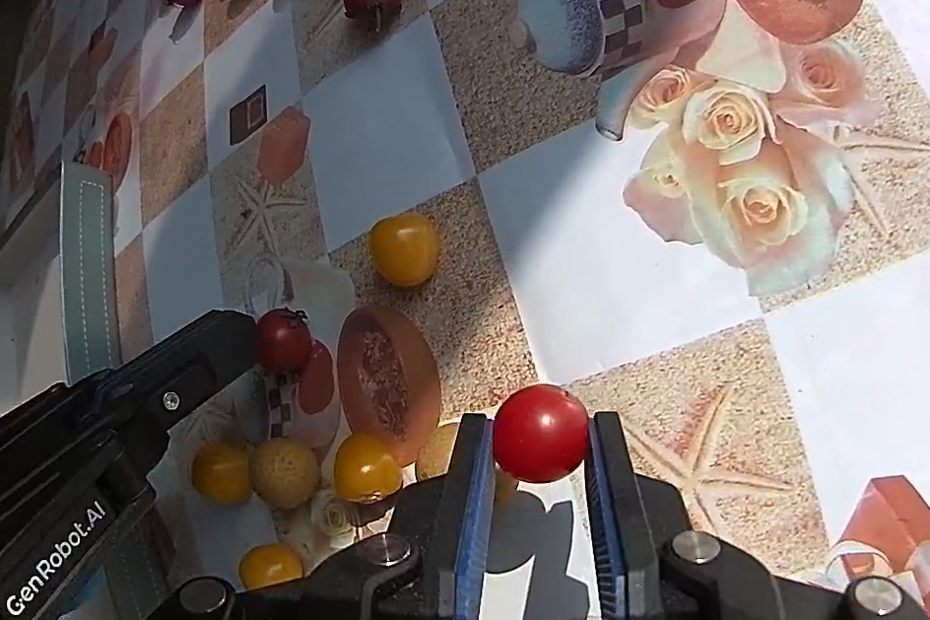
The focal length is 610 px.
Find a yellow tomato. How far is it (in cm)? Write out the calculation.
Location: (405, 245)
Edge pixels: (397, 216), (413, 286)
Apparent size = sqrt((413 - 397)^2 + (286 - 216)^2) = 72 px
Real size: about 2.1 cm
Depth = focal length * real size / apparent size = 610 * 2.1 / 72 = 17.8 cm
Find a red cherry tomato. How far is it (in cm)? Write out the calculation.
Location: (542, 428)
Edge pixels: (540, 384), (540, 482)
Apparent size = 482 - 384 = 98 px
Real size: about 1.9 cm
Depth = focal length * real size / apparent size = 610 * 1.9 / 98 = 11.8 cm
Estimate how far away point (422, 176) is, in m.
0.187
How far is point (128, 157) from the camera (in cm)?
27.8
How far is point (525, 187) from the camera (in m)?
0.171
